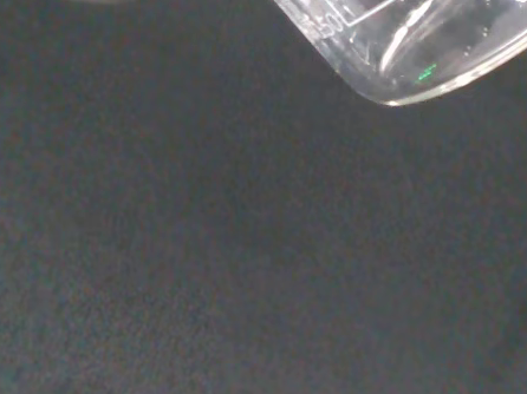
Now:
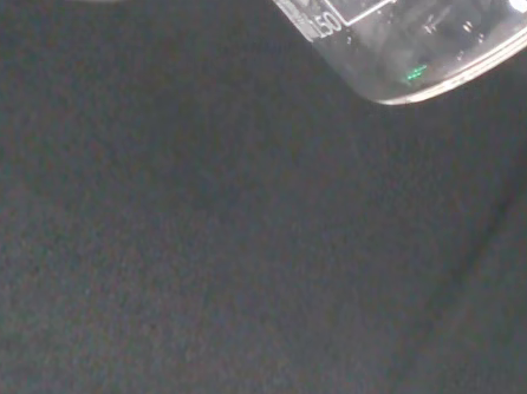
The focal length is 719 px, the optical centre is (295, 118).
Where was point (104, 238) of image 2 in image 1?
[155, 279]
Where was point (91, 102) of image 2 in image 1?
[140, 141]
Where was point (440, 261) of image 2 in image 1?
[506, 302]
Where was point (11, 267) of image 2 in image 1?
[63, 309]
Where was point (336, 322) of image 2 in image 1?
[397, 369]
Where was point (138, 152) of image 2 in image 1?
[188, 191]
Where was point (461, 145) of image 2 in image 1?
[522, 178]
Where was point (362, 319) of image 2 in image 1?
[425, 365]
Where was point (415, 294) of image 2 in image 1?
[481, 338]
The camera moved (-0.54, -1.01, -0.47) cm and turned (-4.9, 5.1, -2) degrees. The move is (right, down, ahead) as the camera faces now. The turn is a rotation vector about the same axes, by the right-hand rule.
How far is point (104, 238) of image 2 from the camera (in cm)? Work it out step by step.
Same point in image 1: (155, 279)
Lens distortion: small
Corrected for the turn = (155, 279) rotated by (4.9, -5.1, 2) degrees = (85, 212)
Shift in y = 212 - 238 = -26 px
Pixels from centre = 212 - 118 = 94 px
Depth = (focal length · move down - pixels from centre · move ahead) / shift = (719 · (-1.01) - 94 · (-0.47)) / (-26) = (-726.19 - (-44.18)) / (-26) = -682.01 / (-26) = 26.2 cm
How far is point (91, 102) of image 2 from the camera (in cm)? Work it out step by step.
Same point in image 1: (140, 141)
Lens distortion: small
Corrected for the turn = (140, 141) rotated by (4.9, -5.1, 2) degrees = (72, 73)
Shift in y = 73 - 102 = -29 px
Pixels from centre = 73 - 118 = -45 px
Depth = (focal length · move down - pixels from centre · move ahead) / shift = (719 · (-1.01) - (-45) · (-0.47)) / (-29) = (-726.19 - 21.15) / (-29) = -747.34 / (-29) = 25.8 cm
